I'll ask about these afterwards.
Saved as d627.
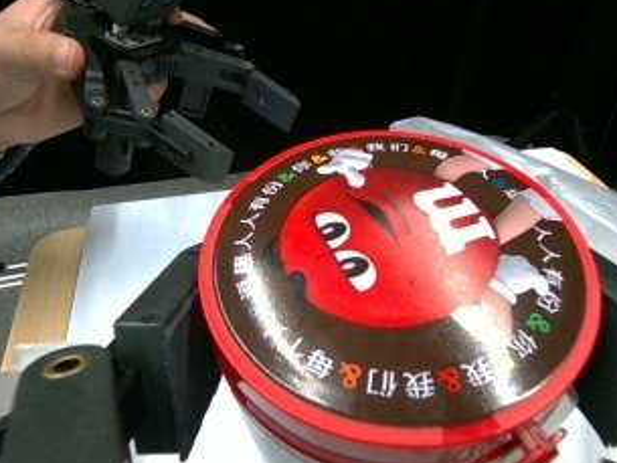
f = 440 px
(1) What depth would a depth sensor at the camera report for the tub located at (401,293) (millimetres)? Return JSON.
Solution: {"answer_mm": 71}
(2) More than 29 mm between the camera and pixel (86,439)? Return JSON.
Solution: {"answer": true}
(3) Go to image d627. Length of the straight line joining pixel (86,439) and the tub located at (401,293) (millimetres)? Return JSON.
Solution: {"answer_mm": 47}
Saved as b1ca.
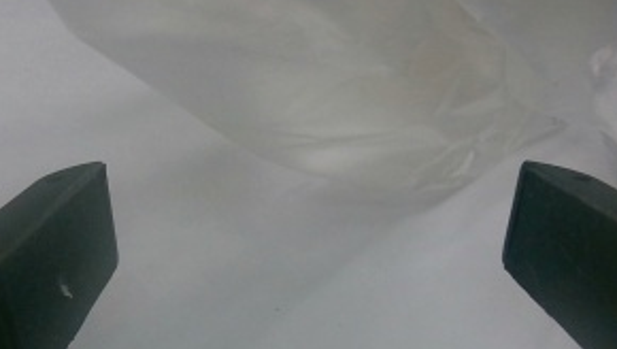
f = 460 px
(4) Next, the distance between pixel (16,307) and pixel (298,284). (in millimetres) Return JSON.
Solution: {"answer_mm": 119}
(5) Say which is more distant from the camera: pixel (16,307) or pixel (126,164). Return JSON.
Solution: {"answer": "pixel (126,164)"}
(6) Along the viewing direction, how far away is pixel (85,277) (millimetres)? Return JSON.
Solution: {"answer_mm": 82}
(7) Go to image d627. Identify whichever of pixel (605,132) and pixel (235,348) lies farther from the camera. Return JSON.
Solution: {"answer": "pixel (605,132)"}
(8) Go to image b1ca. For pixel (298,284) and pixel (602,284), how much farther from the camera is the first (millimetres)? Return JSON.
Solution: {"answer_mm": 95}
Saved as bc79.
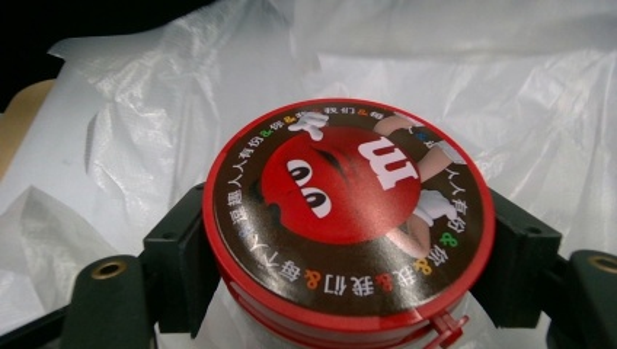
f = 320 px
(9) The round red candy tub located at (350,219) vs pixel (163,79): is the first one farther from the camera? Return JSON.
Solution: {"answer": false}
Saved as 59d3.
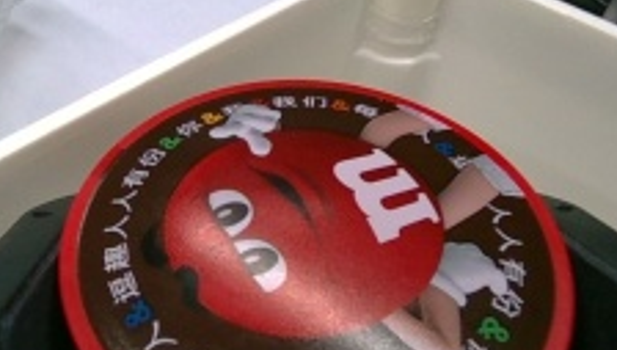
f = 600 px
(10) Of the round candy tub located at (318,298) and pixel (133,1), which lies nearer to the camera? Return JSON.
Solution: {"answer": "round candy tub located at (318,298)"}
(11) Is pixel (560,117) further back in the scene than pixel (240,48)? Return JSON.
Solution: {"answer": true}
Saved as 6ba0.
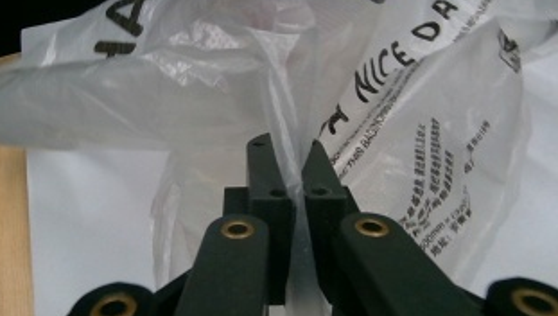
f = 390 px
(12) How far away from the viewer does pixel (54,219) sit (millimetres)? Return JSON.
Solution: {"answer_mm": 240}
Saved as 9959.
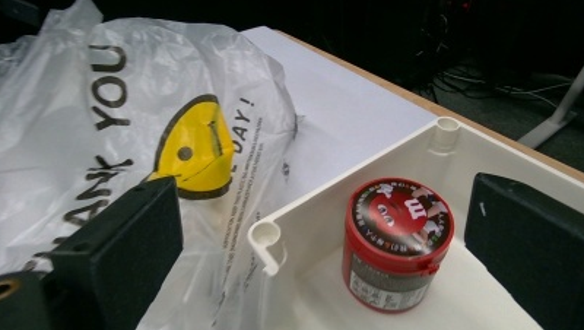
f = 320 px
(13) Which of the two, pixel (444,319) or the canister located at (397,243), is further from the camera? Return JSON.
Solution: {"answer": "pixel (444,319)"}
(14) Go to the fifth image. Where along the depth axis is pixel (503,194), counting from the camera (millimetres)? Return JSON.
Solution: {"answer_mm": 240}
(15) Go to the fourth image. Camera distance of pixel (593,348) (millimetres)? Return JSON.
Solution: {"answer_mm": 79}
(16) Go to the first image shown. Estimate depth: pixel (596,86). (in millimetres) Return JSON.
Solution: {"answer_mm": 1231}
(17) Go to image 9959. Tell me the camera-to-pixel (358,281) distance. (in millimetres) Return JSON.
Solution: {"answer_mm": 213}
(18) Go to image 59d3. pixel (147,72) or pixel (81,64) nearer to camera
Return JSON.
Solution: {"answer": "pixel (147,72)"}
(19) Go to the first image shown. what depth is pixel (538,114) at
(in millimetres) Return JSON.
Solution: {"answer_mm": 1375}
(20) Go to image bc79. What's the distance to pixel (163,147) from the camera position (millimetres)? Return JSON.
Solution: {"answer_mm": 190}
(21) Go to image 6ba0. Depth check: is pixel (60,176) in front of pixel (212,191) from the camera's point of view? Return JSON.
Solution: {"answer": false}
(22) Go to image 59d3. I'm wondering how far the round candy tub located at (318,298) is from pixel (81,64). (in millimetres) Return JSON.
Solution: {"answer_mm": 204}
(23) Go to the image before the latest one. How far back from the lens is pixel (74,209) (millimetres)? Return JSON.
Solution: {"answer_mm": 245}
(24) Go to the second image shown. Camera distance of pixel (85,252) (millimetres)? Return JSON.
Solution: {"answer_mm": 82}
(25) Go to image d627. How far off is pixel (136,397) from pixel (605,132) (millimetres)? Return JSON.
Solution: {"answer_mm": 1545}
